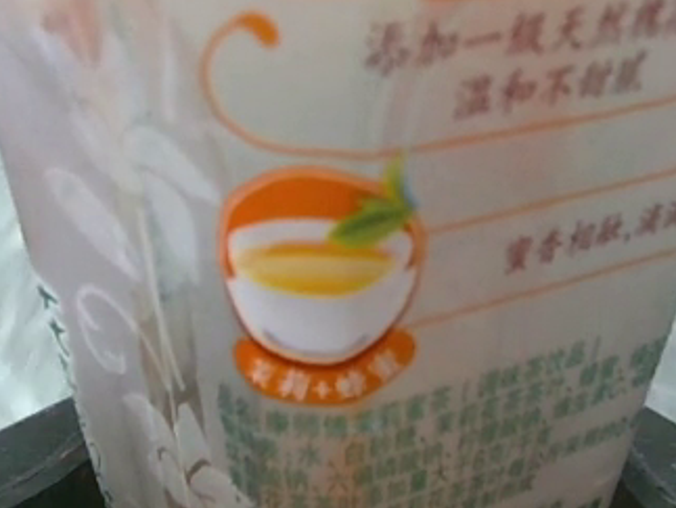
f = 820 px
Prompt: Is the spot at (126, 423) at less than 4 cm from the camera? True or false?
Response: False

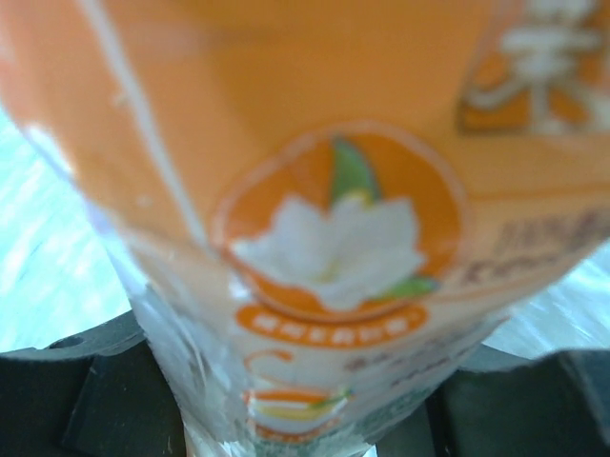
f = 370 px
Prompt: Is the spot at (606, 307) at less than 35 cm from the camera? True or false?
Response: True

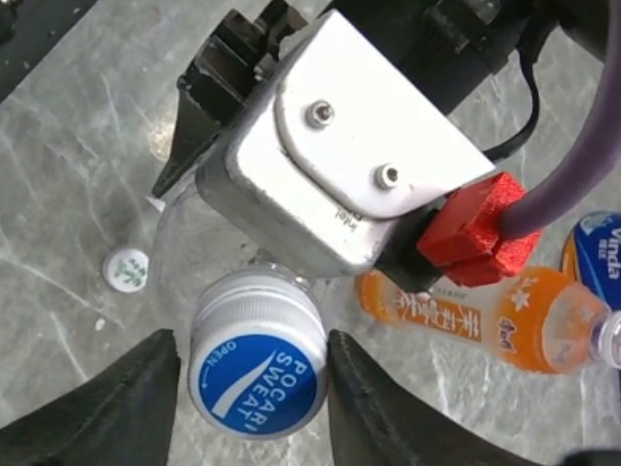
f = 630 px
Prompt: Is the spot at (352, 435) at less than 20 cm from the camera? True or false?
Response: True

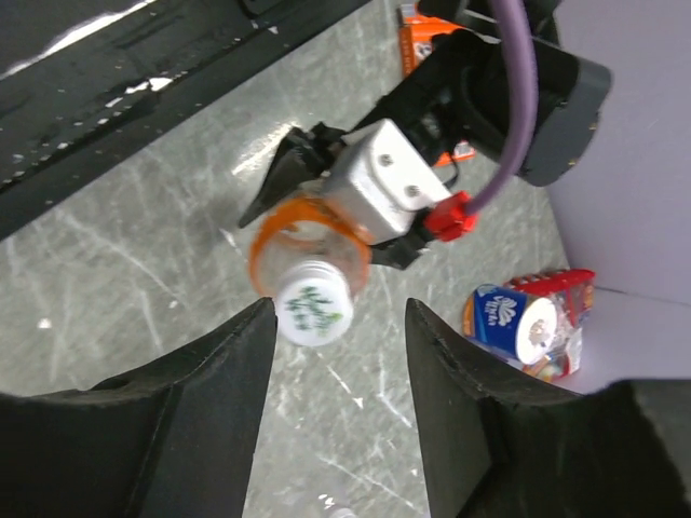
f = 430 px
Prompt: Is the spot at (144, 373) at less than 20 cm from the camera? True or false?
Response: True

